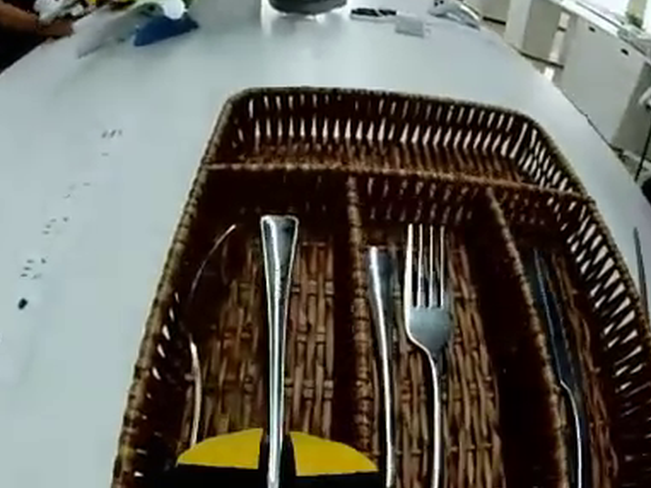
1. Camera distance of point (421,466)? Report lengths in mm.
Around 139 mm
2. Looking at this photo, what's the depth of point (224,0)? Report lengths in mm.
Around 490 mm
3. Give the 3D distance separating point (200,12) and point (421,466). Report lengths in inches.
Around 26.3 in
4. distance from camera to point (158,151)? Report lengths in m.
Around 0.275 m
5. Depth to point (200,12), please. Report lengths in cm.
Around 50.0 cm
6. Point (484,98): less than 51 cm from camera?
Yep
